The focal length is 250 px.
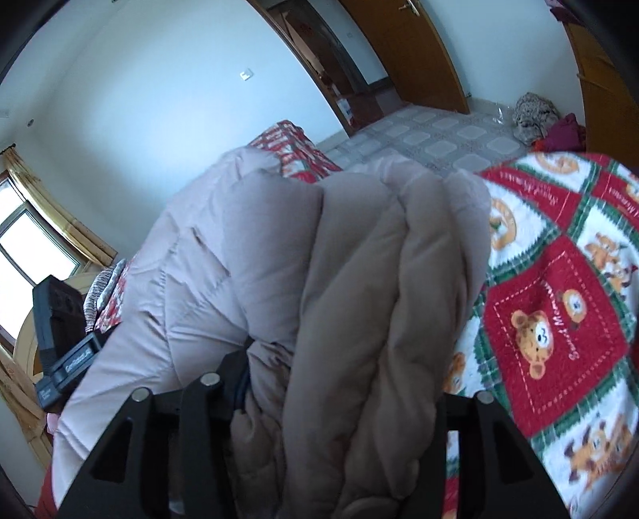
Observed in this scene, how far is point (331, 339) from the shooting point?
0.223ft

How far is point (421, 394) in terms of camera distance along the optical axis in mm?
57

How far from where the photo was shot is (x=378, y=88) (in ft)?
9.025

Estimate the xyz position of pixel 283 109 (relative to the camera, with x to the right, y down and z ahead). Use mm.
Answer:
(-253, -1371, 1703)

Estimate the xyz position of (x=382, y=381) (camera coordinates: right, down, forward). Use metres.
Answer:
(0.020, 0.031, 0.063)

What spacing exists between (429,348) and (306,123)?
2.195 meters

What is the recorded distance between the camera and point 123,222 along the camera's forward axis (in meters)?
1.924

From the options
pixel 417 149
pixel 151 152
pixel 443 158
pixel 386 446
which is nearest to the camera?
pixel 386 446

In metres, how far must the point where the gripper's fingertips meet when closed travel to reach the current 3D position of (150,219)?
2.556

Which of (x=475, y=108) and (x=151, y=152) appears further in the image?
(x=151, y=152)

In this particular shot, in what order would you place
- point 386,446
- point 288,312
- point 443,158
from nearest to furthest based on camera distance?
point 386,446 < point 288,312 < point 443,158

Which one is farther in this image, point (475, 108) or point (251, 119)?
point (251, 119)

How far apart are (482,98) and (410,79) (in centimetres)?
76.1

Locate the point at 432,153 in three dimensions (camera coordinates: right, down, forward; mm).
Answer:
(698, -706, 1187)

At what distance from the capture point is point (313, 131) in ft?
6.164

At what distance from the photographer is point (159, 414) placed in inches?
2.31

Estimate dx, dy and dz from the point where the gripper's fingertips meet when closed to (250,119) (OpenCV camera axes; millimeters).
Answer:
(-528, -1321, 1572)

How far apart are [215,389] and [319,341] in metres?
0.038

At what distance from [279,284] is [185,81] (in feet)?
7.431

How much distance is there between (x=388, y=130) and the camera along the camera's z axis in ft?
5.529

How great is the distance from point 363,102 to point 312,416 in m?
3.433

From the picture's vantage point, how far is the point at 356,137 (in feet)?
6.286

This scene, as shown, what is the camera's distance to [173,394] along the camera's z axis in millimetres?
69

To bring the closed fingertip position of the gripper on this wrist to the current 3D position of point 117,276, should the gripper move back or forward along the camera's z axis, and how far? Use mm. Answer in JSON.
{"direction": "forward", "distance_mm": 1241}

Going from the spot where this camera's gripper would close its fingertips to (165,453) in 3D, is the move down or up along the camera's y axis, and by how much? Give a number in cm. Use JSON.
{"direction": "down", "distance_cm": 2.1}

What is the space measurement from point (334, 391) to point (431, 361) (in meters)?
0.030

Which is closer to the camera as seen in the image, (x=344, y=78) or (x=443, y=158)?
(x=443, y=158)
